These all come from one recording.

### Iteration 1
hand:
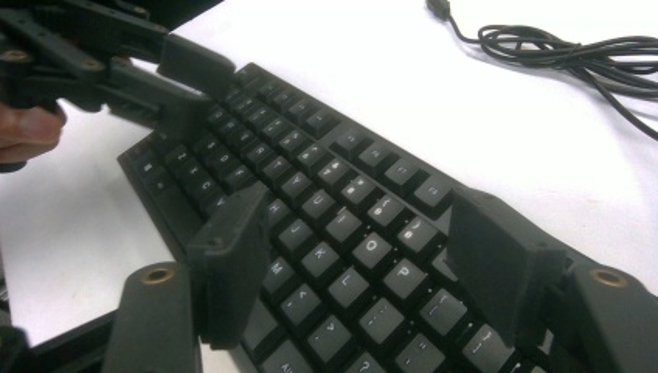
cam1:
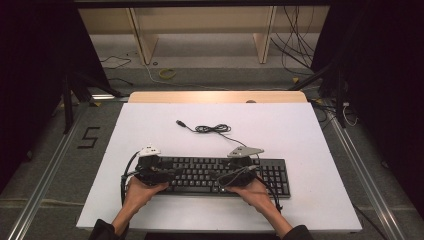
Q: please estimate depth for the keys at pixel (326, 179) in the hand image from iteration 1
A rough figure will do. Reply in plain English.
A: That's 18 cm.

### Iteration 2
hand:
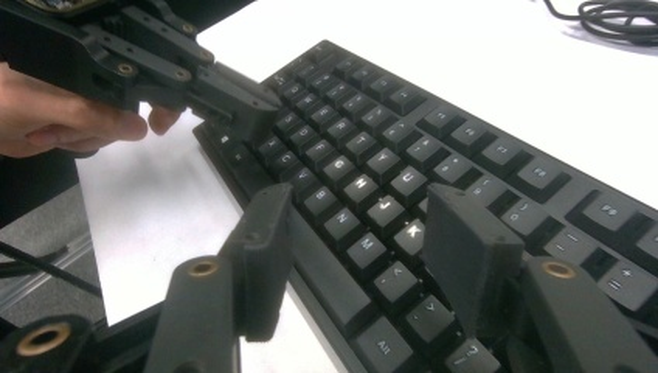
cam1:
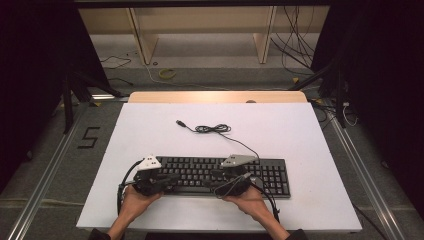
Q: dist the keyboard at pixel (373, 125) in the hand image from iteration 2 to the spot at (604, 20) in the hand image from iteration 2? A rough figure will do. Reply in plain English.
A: Just about 17 cm.
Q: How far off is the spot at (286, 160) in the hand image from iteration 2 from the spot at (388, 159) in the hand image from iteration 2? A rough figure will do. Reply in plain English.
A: Estimated: 6 cm.
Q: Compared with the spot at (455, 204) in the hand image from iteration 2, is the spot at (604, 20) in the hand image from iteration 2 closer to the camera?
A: Nope
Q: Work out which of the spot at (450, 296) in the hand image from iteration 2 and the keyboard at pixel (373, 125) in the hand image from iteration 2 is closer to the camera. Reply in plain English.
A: The spot at (450, 296) in the hand image from iteration 2, it seems.
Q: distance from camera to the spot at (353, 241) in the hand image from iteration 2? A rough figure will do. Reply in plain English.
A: 16 cm or so.
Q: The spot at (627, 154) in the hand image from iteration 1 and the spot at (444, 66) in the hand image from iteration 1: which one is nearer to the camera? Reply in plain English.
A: The spot at (627, 154) in the hand image from iteration 1 is the nearer one.
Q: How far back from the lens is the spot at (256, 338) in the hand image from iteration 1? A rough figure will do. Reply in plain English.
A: That's 14 cm.
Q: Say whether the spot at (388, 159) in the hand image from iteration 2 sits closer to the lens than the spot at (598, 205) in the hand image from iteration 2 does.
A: Nope
